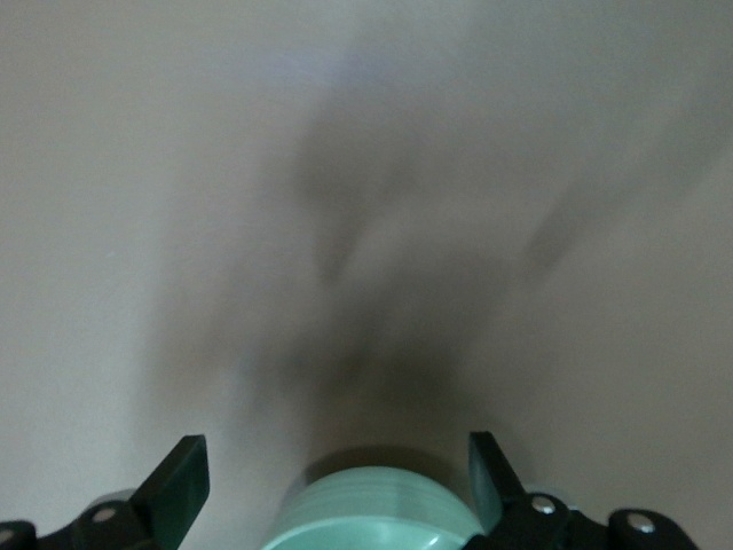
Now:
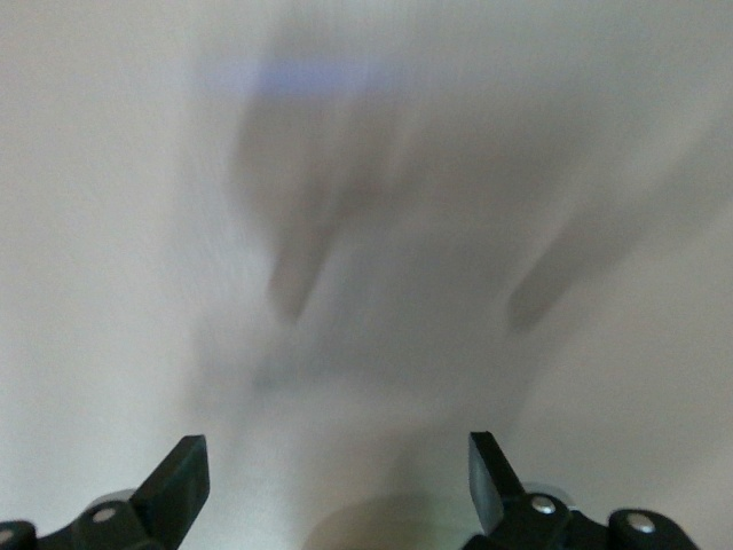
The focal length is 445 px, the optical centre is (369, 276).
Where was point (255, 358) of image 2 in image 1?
[285, 161]
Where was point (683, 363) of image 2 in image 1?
[709, 170]
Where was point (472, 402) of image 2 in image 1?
[499, 222]
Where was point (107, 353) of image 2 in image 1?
[135, 157]
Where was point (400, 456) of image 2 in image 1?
[422, 300]
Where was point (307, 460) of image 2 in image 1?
[325, 306]
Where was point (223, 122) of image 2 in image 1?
out of view
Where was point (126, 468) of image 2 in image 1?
[132, 320]
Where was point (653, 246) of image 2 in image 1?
[677, 18]
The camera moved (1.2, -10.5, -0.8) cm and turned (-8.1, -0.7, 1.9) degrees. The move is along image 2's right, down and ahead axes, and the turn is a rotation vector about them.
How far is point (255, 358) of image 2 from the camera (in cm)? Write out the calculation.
Match in image 1: (285, 161)
Lens distortion: small
Corrected for the turn = (285, 161) rotated by (8.1, 0.7, -1.9) degrees = (282, 94)
Parallax in y = 94 − 358 = -264 px
Pixels from centre = 94 − 276 = -182 px
Depth = (focal length × move down − pixels from centre × move ahead) / parallax = (445 × (-10.5) − (-182) × (-0.8)) / (-264) = (-4672.5 − 145.6) / (-264) = -4818.1 / (-264) = 18.3 cm
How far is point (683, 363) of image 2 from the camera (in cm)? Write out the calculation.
Match in image 1: (709, 170)
Lens distortion: small
Corrected for the turn = (709, 170) rotated by (8.1, 0.7, -1.9) degrees = (729, 87)
Parallax in y = 87 − 363 = -276 px
Pixels from centre = 87 − 276 = -189 px
Depth = (focal length × move down − pixels from centre × move ahead) / parallax = (445 × (-10.5) − (-189) × (-0.8)) / (-276) = (-4672.5 − 151.2) / (-276) = -4823.7 / (-276) = 17.5 cm
